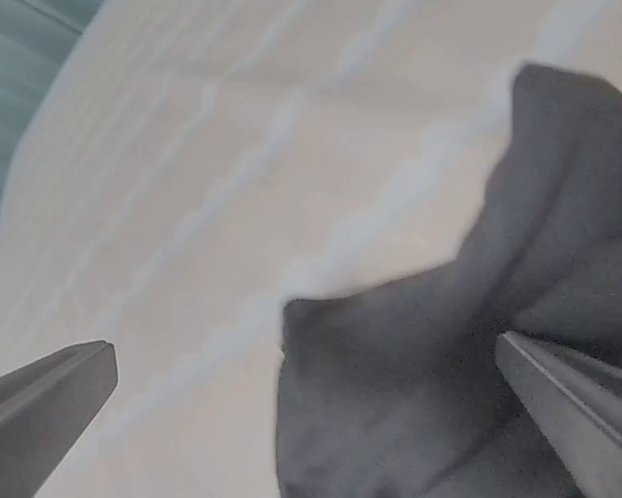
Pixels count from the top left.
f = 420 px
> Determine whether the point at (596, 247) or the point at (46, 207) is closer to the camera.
The point at (596, 247).
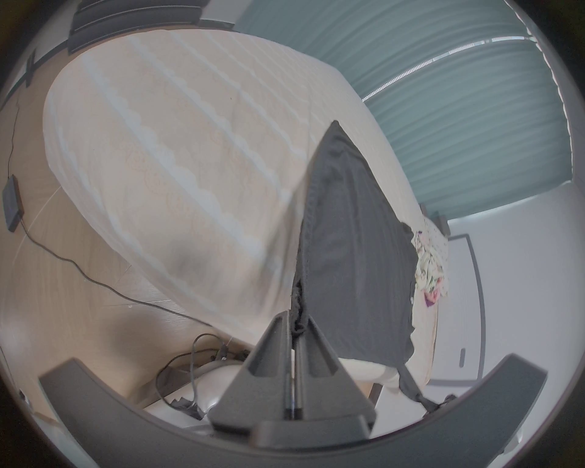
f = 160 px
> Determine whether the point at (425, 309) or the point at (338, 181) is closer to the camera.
The point at (338, 181).
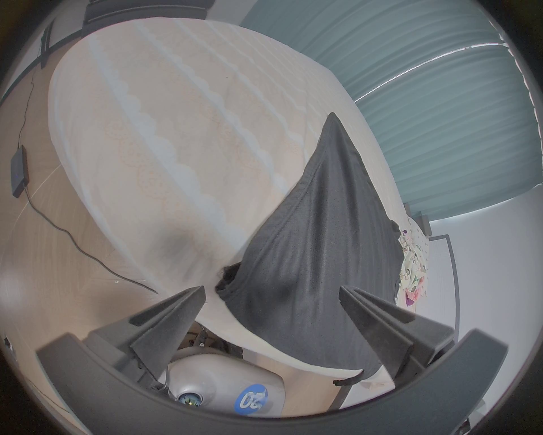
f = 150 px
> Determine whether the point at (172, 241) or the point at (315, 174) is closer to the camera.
The point at (172, 241).
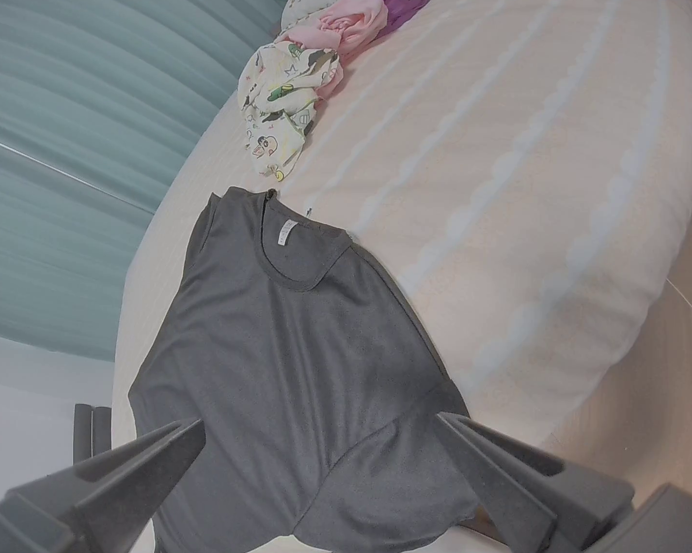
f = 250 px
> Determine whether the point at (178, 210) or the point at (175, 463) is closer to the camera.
The point at (175, 463).
